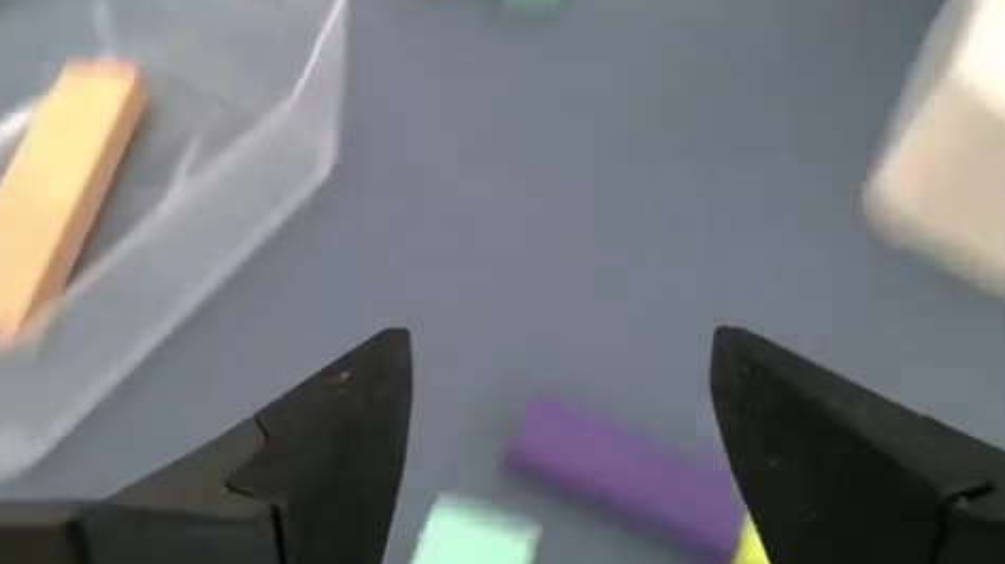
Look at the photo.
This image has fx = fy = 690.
If a vertical line is drawn on the image halfway between the long purple bar and the pale green block near 475,548, is the long purple bar to its left or right? Return JSON.
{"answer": "right"}
If the long purple bar and the pale green block near 475,548 swapped places, which one would move leftward in the picture, the long purple bar or the pale green block near 475,548? Return JSON.
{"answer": "the long purple bar"}
